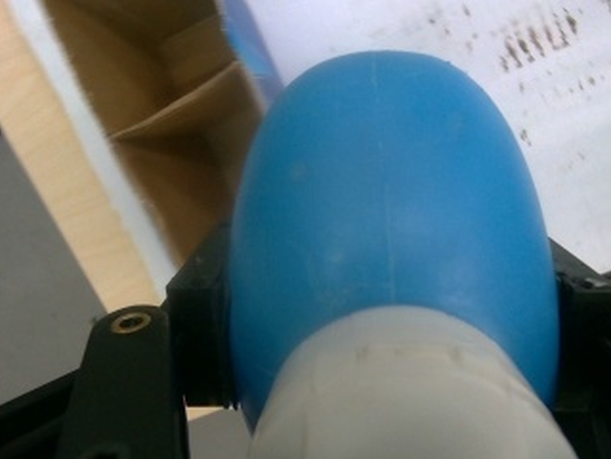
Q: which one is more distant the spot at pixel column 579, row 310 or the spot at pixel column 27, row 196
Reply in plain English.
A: Depth comparison of the spot at pixel column 579, row 310 and the spot at pixel column 27, row 196: the farther is the spot at pixel column 27, row 196.
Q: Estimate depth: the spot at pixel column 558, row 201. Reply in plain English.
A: The camera sees the spot at pixel column 558, row 201 at a depth of 391 mm.
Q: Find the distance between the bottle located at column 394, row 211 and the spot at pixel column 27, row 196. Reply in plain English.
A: The estimated distance from the spot at pixel column 27, row 196 to the bottle located at column 394, row 211 is 1393 mm.
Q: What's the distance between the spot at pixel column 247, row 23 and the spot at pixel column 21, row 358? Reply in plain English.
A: The Euclidean distance from the spot at pixel column 247, row 23 to the spot at pixel column 21, row 358 measures 1398 mm.
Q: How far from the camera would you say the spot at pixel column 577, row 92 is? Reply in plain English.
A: The depth at the spot at pixel column 577, row 92 is 368 mm.
